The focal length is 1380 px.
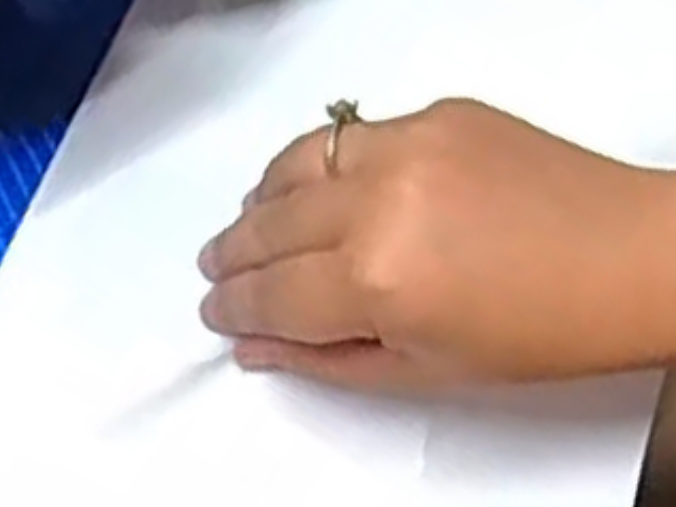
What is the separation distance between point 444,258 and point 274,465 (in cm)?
10.5

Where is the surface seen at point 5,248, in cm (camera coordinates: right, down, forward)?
(-9.8, -0.2, 43.4)

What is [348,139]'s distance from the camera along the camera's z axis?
36.9 cm

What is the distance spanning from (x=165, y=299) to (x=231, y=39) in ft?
0.29

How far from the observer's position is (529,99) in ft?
1.48

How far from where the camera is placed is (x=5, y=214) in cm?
43.9

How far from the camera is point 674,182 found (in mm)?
365

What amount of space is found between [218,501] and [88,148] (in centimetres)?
11.6

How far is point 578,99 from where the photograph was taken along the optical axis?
0.45 metres

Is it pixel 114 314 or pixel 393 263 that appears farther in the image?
pixel 114 314

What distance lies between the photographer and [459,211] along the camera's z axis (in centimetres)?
33.8

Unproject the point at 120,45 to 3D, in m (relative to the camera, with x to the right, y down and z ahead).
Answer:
(-0.068, -0.066, 0.453)

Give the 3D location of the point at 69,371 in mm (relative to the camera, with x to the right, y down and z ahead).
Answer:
(-75, 33, 411)

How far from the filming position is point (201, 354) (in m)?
0.41

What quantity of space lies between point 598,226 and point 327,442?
0.11m

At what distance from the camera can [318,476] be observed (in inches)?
16.23

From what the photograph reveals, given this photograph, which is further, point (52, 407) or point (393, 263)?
point (52, 407)

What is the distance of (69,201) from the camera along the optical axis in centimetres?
43.3

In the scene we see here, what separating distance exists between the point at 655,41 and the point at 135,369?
20.0 cm

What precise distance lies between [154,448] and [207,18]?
14.0 cm
